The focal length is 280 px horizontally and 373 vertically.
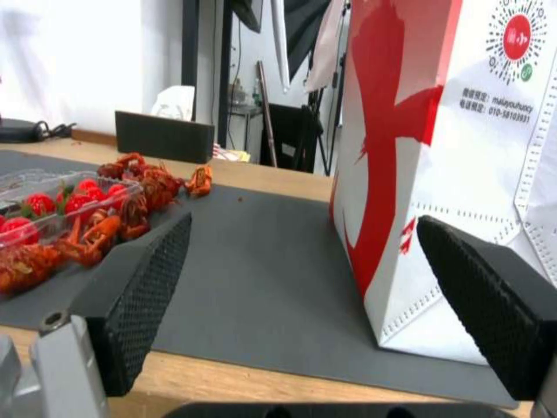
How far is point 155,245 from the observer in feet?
0.307

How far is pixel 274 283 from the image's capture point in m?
0.299

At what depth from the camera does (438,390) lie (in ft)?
0.669

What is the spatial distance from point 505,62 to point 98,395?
0.253m

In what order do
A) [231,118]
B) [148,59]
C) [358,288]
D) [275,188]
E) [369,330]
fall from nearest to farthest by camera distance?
1. [369,330]
2. [358,288]
3. [275,188]
4. [148,59]
5. [231,118]

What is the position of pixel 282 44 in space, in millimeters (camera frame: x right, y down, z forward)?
(14, -530, 1193)

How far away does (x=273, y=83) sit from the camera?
9.064 ft

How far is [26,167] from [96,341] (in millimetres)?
611

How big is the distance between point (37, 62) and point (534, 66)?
3.503 ft

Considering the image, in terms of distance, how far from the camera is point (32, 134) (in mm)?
672

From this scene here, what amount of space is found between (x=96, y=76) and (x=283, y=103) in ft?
7.160

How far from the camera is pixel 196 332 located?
0.738 ft

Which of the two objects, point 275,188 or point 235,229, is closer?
point 235,229

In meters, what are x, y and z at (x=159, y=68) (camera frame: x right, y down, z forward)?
(-0.370, -0.328, 0.859)

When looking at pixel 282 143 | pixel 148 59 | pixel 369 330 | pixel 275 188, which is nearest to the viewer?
pixel 369 330

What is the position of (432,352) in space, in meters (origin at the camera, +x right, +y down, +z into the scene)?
(0.125, 0.087, 0.227)

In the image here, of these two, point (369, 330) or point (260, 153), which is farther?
point (260, 153)

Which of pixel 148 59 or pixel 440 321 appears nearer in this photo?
pixel 440 321

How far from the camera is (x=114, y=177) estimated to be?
502mm

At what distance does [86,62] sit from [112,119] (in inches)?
4.90

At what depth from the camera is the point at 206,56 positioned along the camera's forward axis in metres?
1.078

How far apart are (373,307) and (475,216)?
95 mm

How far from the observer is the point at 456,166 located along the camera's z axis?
200mm
